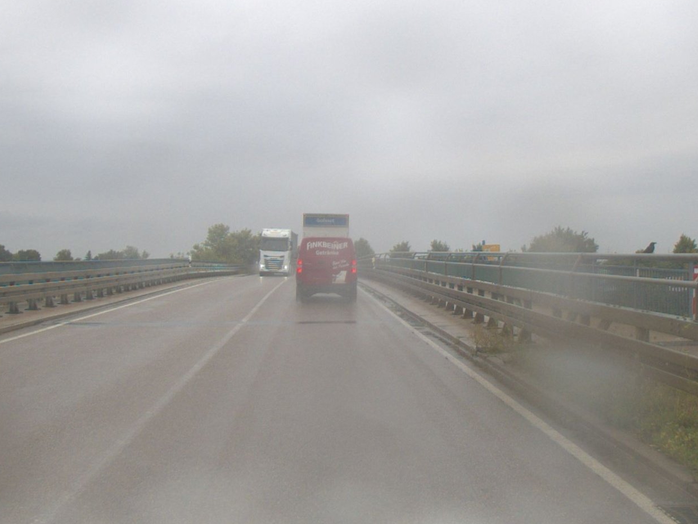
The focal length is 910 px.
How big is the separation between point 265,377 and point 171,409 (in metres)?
2.51

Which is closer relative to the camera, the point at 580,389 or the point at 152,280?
the point at 580,389

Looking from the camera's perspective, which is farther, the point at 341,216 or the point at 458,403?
the point at 341,216

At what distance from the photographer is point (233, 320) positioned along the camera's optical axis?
19789mm

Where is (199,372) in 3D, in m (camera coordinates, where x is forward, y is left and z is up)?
(11.34, 1.85, -1.31)

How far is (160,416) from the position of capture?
8.28 m

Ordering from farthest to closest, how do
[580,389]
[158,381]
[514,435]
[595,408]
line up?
1. [158,381]
2. [580,389]
3. [595,408]
4. [514,435]

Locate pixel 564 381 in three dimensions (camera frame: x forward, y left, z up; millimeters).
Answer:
(9891, -2352, -1237)

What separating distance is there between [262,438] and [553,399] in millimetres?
3478

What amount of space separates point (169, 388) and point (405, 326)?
9.08 metres

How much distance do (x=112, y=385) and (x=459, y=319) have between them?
32.9 feet

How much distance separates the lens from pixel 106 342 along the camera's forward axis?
15.0m

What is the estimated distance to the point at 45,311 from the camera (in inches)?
811

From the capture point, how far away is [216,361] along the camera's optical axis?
1250cm

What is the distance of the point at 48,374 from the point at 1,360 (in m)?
1.87

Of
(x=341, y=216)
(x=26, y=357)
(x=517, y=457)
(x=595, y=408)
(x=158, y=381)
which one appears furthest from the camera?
(x=341, y=216)

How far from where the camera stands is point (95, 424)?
7.87 metres

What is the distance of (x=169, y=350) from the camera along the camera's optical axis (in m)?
13.8

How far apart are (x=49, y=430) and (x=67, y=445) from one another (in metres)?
0.73

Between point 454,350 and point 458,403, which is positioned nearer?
point 458,403

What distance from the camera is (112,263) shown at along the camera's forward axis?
33.2 meters

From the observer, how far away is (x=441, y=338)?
16.0 m

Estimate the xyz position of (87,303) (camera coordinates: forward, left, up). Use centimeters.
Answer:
(2444, 703, -105)
